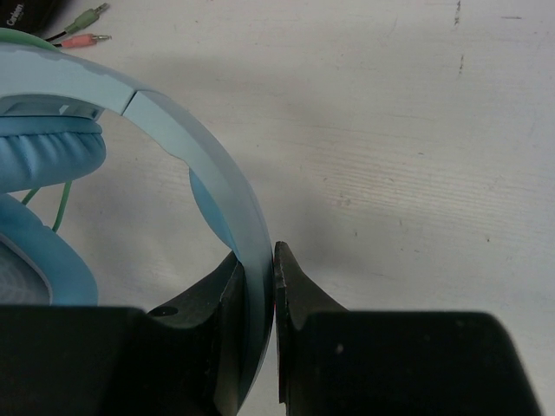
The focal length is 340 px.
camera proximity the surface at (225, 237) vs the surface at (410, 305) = surface at (225, 237)
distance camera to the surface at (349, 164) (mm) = 238
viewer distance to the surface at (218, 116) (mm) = 266
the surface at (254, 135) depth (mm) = 258
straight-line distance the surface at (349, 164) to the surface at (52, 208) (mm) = 273
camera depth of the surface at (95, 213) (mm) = 300
